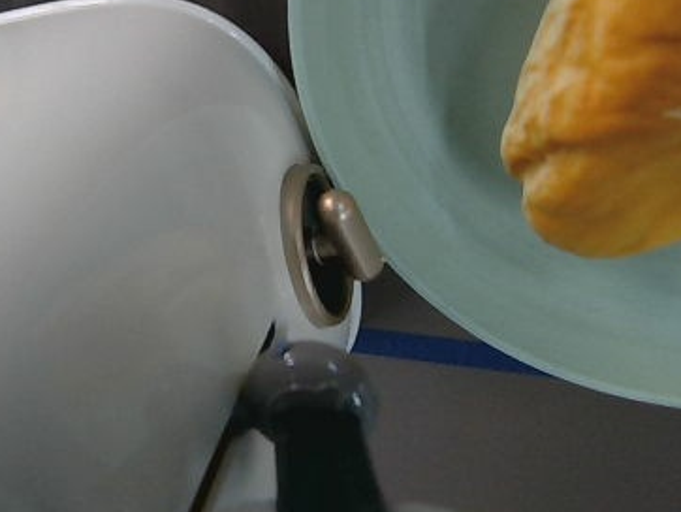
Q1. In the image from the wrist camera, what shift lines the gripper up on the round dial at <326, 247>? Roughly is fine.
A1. Approximately 0cm to the right and 3cm up.

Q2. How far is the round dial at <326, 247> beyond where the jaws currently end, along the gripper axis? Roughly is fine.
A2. Approx. 5cm.

